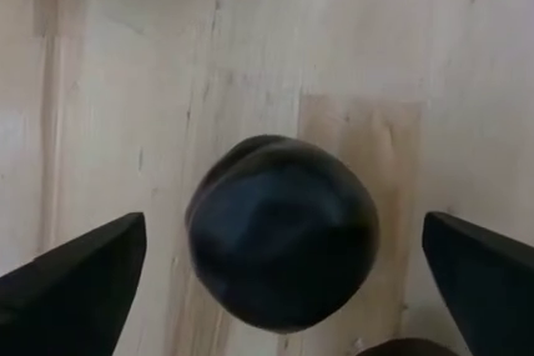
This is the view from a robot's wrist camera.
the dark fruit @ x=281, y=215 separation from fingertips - 11 mm
